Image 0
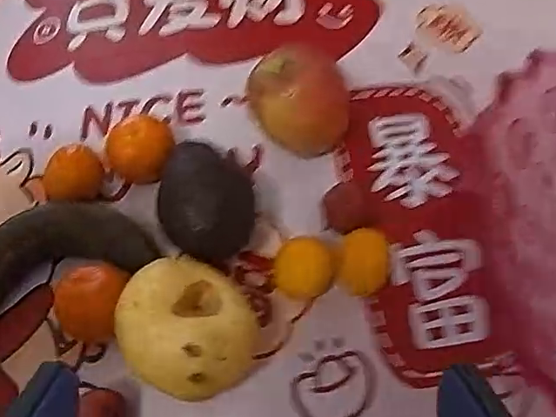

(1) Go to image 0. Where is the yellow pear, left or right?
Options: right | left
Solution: left
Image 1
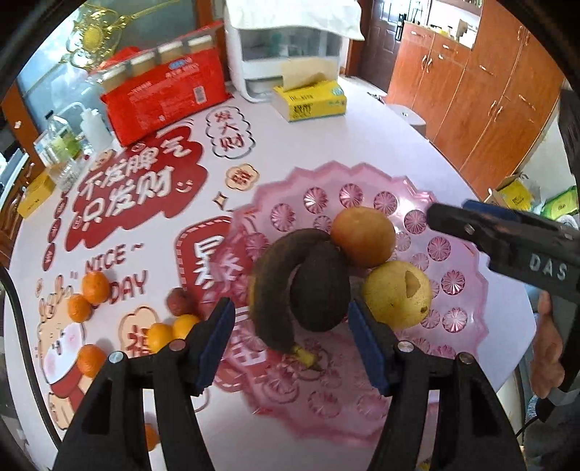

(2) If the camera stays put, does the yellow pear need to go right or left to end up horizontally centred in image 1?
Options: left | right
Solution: left
